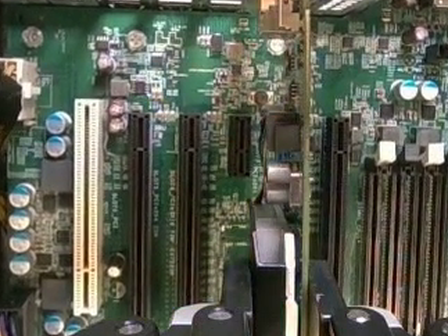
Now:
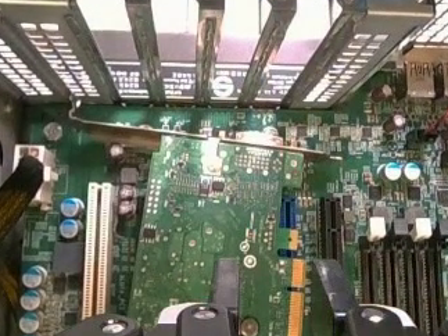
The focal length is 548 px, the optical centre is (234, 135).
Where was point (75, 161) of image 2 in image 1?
[60, 70]
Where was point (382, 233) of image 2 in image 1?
[391, 158]
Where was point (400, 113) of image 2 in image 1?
[422, 23]
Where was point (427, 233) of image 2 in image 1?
[439, 160]
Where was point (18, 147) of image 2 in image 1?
out of view
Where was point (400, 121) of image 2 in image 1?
[422, 34]
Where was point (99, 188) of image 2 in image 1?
[86, 104]
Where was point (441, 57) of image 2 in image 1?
out of view
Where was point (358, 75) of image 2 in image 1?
out of view
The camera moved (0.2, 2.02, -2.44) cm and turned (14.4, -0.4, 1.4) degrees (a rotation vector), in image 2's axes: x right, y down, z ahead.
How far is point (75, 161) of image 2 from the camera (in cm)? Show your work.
Match in image 1: (60, 70)
Lens distortion: small
Corrected for the turn = (60, 70) rotated by (-14.4, 0.4, -1.4) degrees = (64, 213)
Shift in y = 213 − 161 = 52 px
Pixels from centre = 213 − 135 = 78 px
Depth = (focal length × move down − pixels from centre × move ahead) / shift = (548 × 2.02 − 78 × (-2.44)) / 52 = (1106.96 − (-190.32)) / 52 = 1297.28 / 52 = 24.9 cm
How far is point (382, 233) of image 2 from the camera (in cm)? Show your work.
Match in image 1: (391, 158)
Lens distortion: small
Corrected for the turn = (391, 158) rotated by (-14.4, 0.4, -1.4) degrees = (404, 297)
Shift in y = 297 − 233 = 64 px
Pixels from centre = 297 − 135 = 162 px
Depth = (focal length × move down − pixels from centre × move ahead) / shift = (548 × 2.02 − 162 × (-2.44)) / 64 = (1106.96 − (-395.28)) / 64 = 1502.24 / 64 = 23.5 cm
